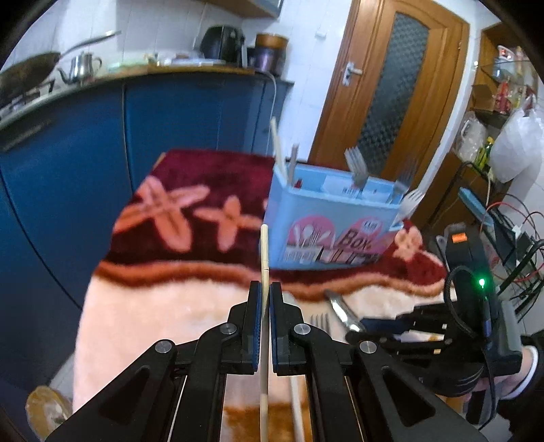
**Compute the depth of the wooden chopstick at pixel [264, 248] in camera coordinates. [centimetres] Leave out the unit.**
13.6

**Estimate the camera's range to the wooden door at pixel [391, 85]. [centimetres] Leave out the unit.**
92.5

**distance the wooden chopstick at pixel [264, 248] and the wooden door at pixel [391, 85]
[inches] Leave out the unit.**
58.1

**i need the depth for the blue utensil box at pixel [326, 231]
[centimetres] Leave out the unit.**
21.7

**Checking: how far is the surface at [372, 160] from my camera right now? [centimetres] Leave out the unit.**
129.7

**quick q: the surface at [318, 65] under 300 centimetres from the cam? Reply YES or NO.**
YES.

